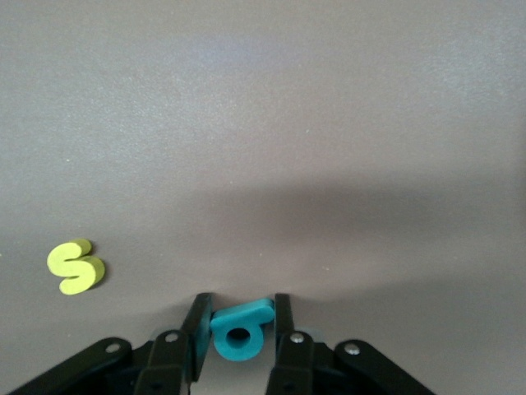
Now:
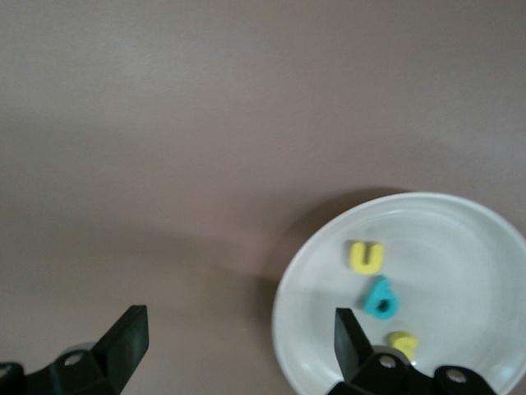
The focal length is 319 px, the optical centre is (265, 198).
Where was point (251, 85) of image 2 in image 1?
out of view
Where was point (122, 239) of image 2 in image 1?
[299, 206]
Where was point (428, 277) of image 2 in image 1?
out of view
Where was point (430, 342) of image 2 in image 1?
out of view
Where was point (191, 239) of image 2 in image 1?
[408, 160]
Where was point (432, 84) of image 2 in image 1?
out of view
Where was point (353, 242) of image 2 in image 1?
out of view
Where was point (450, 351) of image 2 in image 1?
out of view
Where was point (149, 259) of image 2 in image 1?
[351, 222]
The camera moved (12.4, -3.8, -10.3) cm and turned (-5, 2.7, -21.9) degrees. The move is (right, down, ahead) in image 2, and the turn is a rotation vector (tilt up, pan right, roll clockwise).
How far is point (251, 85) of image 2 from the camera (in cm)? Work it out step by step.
Match in image 1: out of view, so can't triangulate
Estimated depth ~ 23.2 cm
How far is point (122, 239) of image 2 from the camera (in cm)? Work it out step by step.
Match in image 1: (299, 206)
Lens distortion: small
With the camera's turn undone = (299, 206) rotated by (5, -2.7, 21.9) degrees = (284, 188)
Disparity in x = 284 - 122 = 162 px
Pixels from centre = 284 - 265 = 19 px
Depth = (focal length * move right - pixels from centre * move ahead) / disparity = (319 * 12.4 - 19 * (-10.3)) / 162 = (3955.6 - (-195.7)) / 162 = 4151.3 / 162 = 25.6 cm
